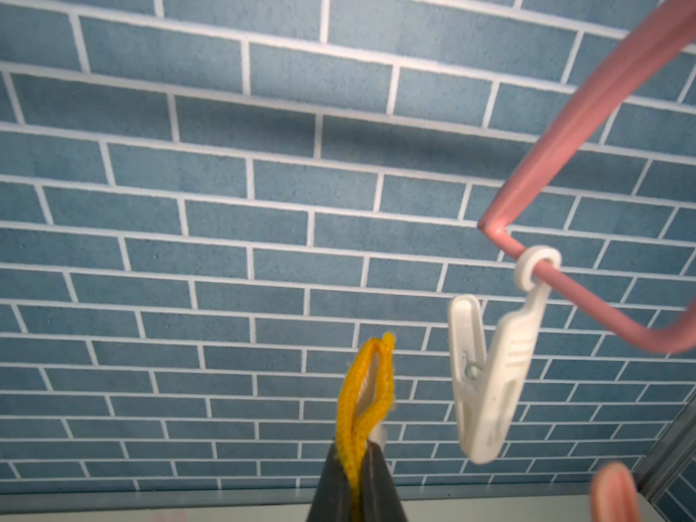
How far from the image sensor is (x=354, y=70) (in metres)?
0.239

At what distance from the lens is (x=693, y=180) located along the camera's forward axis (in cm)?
32.3

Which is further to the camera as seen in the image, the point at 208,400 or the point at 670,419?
the point at 670,419

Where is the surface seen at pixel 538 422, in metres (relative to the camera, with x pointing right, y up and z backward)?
(0.307, -0.244, -0.452)

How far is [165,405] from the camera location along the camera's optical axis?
0.343 m

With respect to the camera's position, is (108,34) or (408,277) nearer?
(108,34)

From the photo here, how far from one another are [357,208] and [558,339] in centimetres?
33.5

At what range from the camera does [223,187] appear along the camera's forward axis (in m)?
0.259

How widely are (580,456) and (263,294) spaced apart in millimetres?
613

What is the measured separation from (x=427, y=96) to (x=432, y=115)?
1.5 cm

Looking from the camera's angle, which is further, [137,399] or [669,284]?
[669,284]

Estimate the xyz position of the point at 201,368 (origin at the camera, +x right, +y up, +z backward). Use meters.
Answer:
(-0.166, -0.115, -0.328)

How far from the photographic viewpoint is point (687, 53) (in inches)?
10.87

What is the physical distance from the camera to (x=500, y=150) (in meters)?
0.284

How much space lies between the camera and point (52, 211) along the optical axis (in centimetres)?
25.2

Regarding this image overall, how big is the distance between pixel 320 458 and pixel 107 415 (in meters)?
0.276

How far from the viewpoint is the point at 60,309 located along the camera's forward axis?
287 mm
